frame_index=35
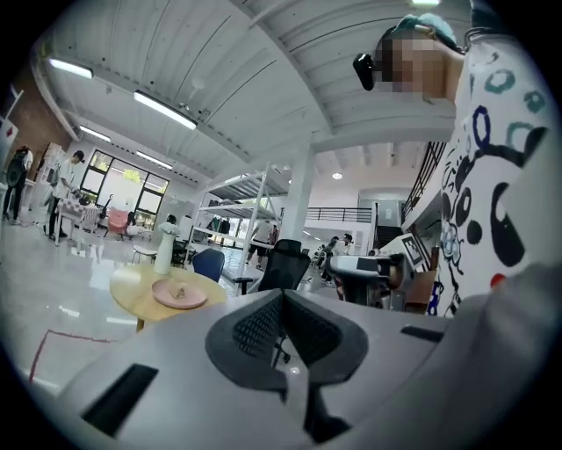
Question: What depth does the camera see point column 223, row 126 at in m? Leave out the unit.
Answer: 2.07

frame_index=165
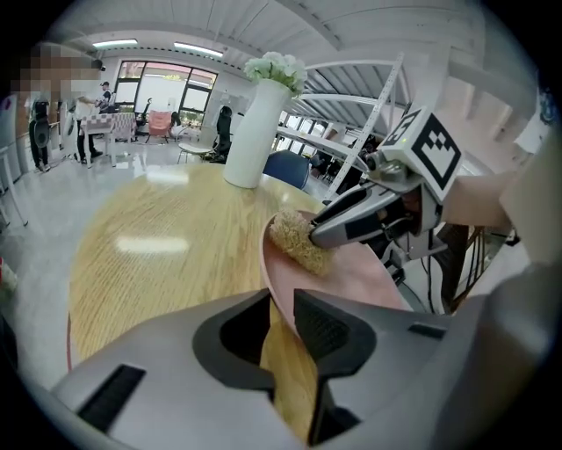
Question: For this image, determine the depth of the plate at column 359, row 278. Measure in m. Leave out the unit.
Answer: 0.20

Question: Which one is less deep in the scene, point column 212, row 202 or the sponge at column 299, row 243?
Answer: sponge at column 299, row 243

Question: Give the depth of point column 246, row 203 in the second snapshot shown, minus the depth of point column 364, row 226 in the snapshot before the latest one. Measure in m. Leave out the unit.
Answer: -5.64

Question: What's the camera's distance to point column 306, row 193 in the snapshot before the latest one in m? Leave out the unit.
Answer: 1.79

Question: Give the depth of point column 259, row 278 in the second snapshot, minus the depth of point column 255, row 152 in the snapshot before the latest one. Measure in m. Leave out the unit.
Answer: -2.62

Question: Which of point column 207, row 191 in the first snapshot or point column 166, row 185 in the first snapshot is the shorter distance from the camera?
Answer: point column 207, row 191 in the first snapshot

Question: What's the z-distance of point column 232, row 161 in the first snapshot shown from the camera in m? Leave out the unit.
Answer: 3.27

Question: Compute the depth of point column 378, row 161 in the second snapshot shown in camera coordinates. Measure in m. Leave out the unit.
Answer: 0.13

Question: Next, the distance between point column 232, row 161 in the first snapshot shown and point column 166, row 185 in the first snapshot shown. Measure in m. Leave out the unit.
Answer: 3.47

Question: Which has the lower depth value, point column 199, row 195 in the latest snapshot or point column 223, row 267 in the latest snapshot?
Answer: point column 223, row 267 in the latest snapshot

